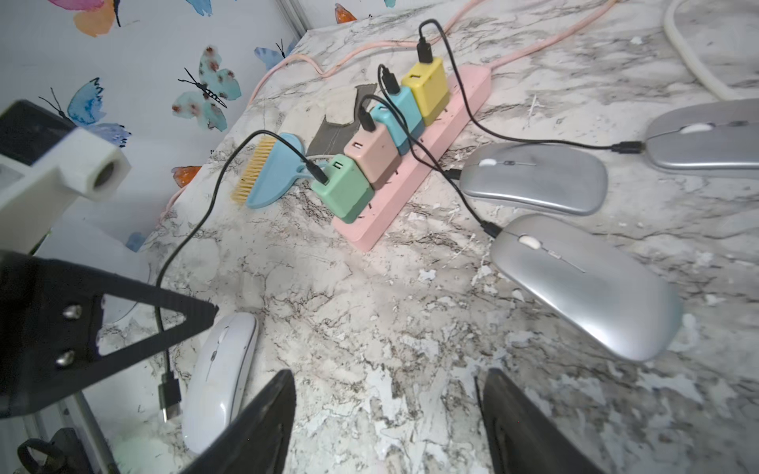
> A scan reads the image's pixels row by row starting from the bottom. Which does it reach first, the pink strip near [394, 213] or the white mouse near [219, 381]?
the white mouse
> Scanning the photo bottom row first and moving up, which gets encountered later, the white mouse near [219, 381] or the pink strip near [394, 213]?
the pink strip
> Which of the pink strip near [394, 213] or the white mouse near [219, 381] would come nearer the other if slid leftward in the camera's view?
the pink strip
> Scanning the photo from its left edge to its right, does the centre come before or after the white mouse near [219, 381]?
after
